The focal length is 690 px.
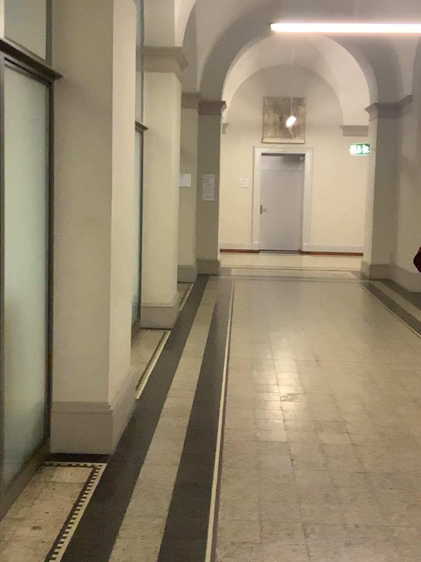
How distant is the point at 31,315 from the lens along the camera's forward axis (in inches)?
158

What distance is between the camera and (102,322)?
407 cm

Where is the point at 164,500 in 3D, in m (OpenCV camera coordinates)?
(-0.23, 1.08, 3.50)

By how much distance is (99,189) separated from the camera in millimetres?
3961

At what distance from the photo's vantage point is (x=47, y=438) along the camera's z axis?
4170 mm

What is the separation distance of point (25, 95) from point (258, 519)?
2.42 metres

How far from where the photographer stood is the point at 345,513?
3.39 m

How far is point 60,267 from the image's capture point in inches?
158

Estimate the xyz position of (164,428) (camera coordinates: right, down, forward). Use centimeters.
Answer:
(-29, 94, 447)

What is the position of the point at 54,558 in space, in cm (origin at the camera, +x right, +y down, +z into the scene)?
(-64, 114, 295)

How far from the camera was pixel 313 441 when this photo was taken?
4284 mm

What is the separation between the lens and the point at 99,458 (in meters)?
4.00

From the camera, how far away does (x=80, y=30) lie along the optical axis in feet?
12.5
